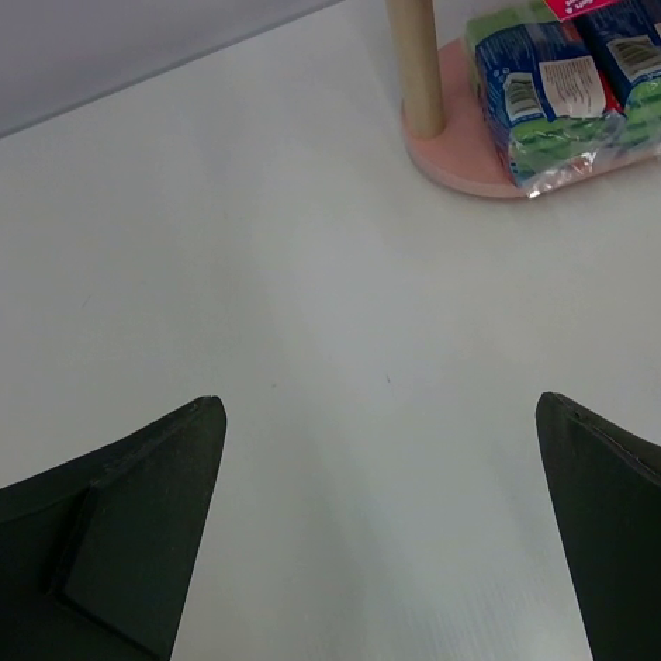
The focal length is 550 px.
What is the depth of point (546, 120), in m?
0.352
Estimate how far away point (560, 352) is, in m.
0.381
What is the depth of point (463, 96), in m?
0.456
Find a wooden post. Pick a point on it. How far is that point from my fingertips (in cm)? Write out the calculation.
Where the fingertips would meet: at (379, 409), depth ≈ 14.9 cm
Wooden post: at (429, 97), depth ≈ 40.8 cm
Forward = object depth - fingertip depth = 40.8 - 14.9 = 25.9 cm
Right of the fingertips ≈ 3.9 cm
Down from the fingertips ≈ -19.9 cm
Distance = sqrt(forward^2 + right^2 + down^2) = sqrt(25.9^2 + 3.9^2 + (-19.9)^2) = 32.9 cm
